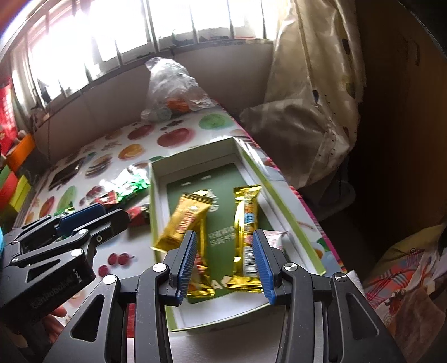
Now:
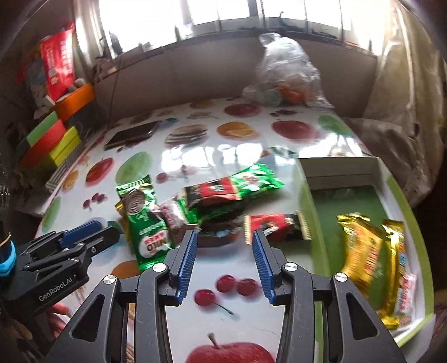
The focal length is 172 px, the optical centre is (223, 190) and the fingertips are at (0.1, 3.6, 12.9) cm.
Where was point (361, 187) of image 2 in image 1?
[223, 167]
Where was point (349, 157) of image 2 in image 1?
[204, 145]
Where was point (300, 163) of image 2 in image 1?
[152, 165]
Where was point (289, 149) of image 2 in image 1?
[164, 155]
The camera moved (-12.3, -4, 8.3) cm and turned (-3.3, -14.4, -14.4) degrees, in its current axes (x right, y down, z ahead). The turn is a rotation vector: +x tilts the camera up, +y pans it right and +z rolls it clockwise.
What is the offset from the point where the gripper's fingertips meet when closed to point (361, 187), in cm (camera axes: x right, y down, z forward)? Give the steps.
Match in image 1: (223, 167)
Lens distortion: too large to triangulate
Depth ≈ 18.8 cm
Right of the camera ≈ 19.8 cm
Down from the camera ≈ -0.4 cm
From the fingertips = (right, down, depth) − fingertips = (19.8, -0.4, 18.8) − (0.1, 3.6, 12.9) = (19.7, -4.0, 5.9) cm
Would the fingertips close on that exact spot? no
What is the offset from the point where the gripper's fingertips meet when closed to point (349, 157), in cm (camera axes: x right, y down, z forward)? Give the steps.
Match in image 1: (204, 145)
Lens distortion: too large to triangulate
Depth ≈ 18.5 cm
Right of the camera ≈ 17.2 cm
Down from the camera ≈ -4.5 cm
From the fingertips = (right, down, depth) − fingertips = (17.2, -4.5, 18.5) − (0.1, 3.6, 12.9) = (17.1, -8.1, 5.6) cm
Would the fingertips close on that exact spot? no
